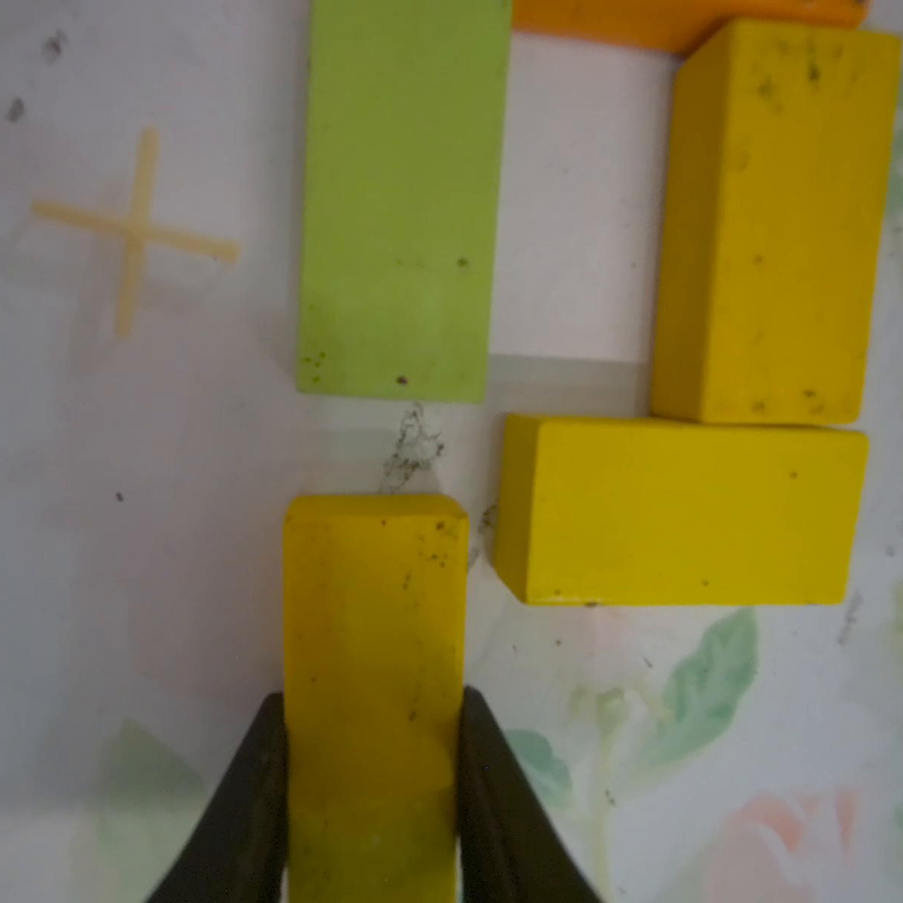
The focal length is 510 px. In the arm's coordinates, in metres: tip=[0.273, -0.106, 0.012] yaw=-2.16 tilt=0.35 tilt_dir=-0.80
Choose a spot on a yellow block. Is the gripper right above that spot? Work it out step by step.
Yellow block: pixel (375, 626)
Where the gripper would land: (378, 724)
Offset right in the image ≈ -0.001 m
Offset up in the image ≈ 0.026 m
Image right, in the arm's axes = (cos(yaw), sin(yaw)) = (cos(-2.16), sin(-2.16)) = (-0.556, -0.831)
Image up, in the arm's axes = (-sin(yaw), cos(yaw)) = (0.831, -0.556)
Move = offset right * image right + offset up * image up = -0.001 * (-0.556, -0.831) + 0.026 * (0.831, -0.556) = (0.022, -0.014) m
Target = tip + move = (0.273, -0.106) + (0.022, -0.014) = (0.295, -0.120) m
Length of the move = sqrt(0.022^2 + (-0.014)^2) = 0.026 m
Lined up (within 0.02 m)? 0.026 >= 0.02, so no
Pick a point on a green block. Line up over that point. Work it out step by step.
Green block: pixel (398, 197)
Where the gripper would land: (378, 724)
Offset right in the image ≈ 0.003 m
Offset up in the image ≈ 0.086 m
Image right, in the arm's axes = (cos(yaw), sin(yaw)) = (cos(-2.16), sin(-2.16)) = (-0.556, -0.831)
Image up, in the arm's axes = (-sin(yaw), cos(yaw)) = (0.831, -0.556)
Move = offset right * image right + offset up * image up = 0.003 * (-0.556, -0.831) + 0.086 * (0.831, -0.556) = (0.070, -0.050) m
Target = tip + move = (0.273, -0.106) + (0.070, -0.050) = (0.343, -0.156) m
Length of the move = sqrt(0.070^2 + (-0.050)^2) = 0.086 m
Lined up before moving (within 0.02 m)? 0.086 >= 0.02, so no
